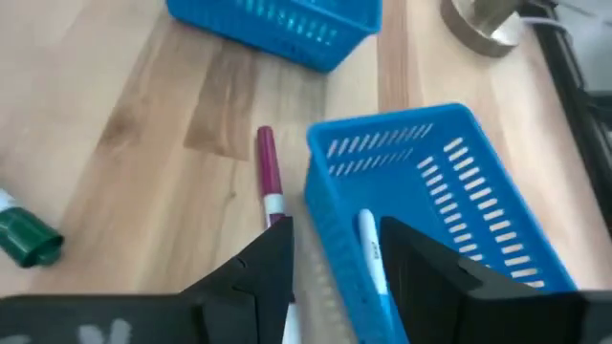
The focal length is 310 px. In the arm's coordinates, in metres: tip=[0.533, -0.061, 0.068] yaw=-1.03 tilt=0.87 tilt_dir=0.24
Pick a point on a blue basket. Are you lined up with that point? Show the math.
Blue basket: pixel (406, 163)
Going straight down, the gripper lands at: (280, 264)
Gap right in the image ≈ 0.092 m
Gap up in the image ≈ 0.077 m
Image right, in the arm's axes = (cos(yaw), sin(yaw)) = (cos(-1.03), sin(-1.03)) = (0.515, -0.857)
Image up, in the arm's axes = (-sin(yaw), cos(yaw)) = (0.857, 0.515)
Move = gap right * image right + gap up * image up = 0.092 * (0.515, -0.857) + 0.077 * (0.857, 0.515) = (0.113, -0.039) m
Goal = tip + move = (0.533, -0.061) + (0.113, -0.039) = (0.646, -0.100) m
Distance to move = sqrt(0.113^2 + (-0.039)^2) = 0.120 m
Lined up (within 0.02 m)? 0.120 >= 0.02, so no
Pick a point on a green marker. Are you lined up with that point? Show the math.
Green marker: pixel (31, 240)
Going straight down, the gripper lands at: (280, 264)
Gap right in the image ≈ -0.113 m
Gap up in the image ≈ 0.001 m
Image right, in the arm's axes = (cos(yaw), sin(yaw)) = (cos(-1.03), sin(-1.03)) = (0.515, -0.857)
Image up, in the arm's axes = (-sin(yaw), cos(yaw)) = (0.857, 0.515)
Move = gap right * image right + gap up * image up = -0.113 * (0.515, -0.857) + 0.001 * (0.857, 0.515) = (-0.057, 0.097) m
Goal = tip + move = (0.533, -0.061) + (-0.057, 0.097) = (0.476, 0.036) m
Distance to move = sqrt((-0.057)^2 + 0.097^2) = 0.113 m
Lined up (within 0.02 m)? 0.113 >= 0.02, so no
